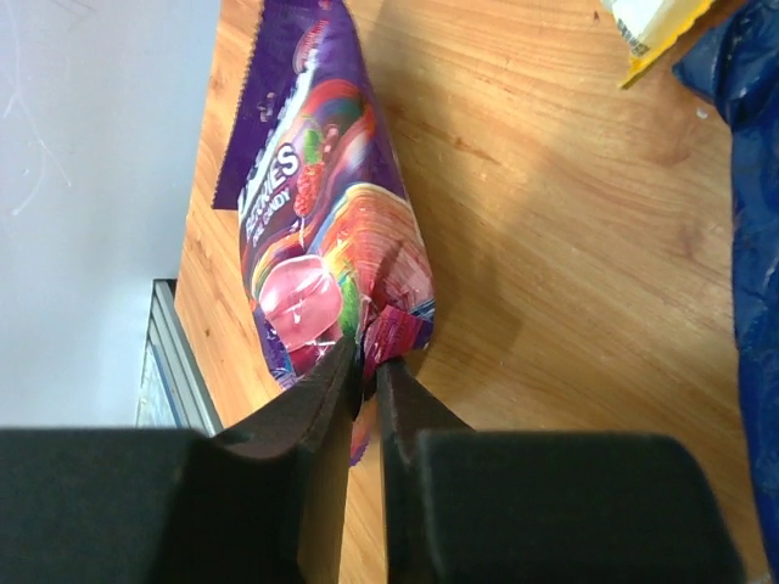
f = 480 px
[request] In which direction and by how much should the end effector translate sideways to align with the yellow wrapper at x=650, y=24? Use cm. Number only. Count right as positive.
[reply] 5.7
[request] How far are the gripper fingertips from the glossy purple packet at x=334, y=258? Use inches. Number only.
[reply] 1.2
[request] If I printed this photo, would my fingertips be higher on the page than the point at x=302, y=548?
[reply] yes
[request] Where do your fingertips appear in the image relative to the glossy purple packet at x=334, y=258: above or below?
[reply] below
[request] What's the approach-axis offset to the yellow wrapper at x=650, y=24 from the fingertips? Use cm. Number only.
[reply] 1.4
